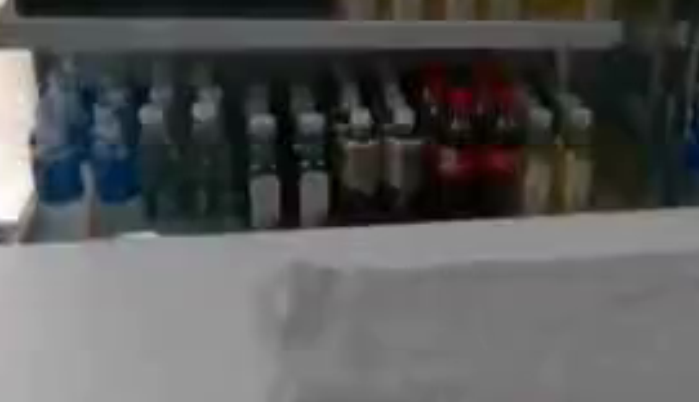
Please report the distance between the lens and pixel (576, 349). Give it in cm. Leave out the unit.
42.3
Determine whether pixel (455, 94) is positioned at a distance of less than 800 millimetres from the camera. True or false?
False.
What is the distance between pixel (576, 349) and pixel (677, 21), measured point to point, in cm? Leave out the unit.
91.1
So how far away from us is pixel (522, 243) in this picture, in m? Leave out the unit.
0.524
